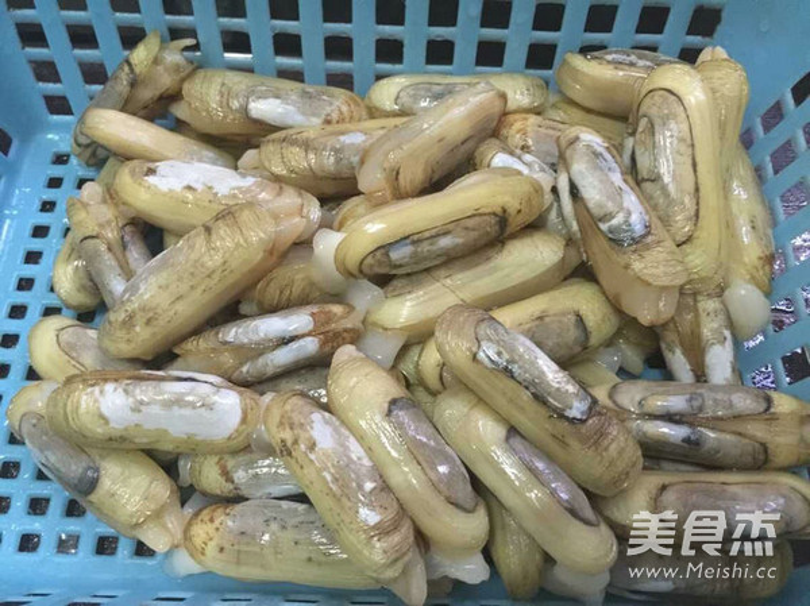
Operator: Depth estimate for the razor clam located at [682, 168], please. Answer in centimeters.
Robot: 36.4
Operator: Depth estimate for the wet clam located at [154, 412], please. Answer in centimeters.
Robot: 34.0
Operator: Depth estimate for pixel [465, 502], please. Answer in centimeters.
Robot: 33.1
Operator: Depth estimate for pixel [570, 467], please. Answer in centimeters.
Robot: 33.3
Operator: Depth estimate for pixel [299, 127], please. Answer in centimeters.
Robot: 40.0
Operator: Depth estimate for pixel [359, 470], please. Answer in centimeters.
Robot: 32.7
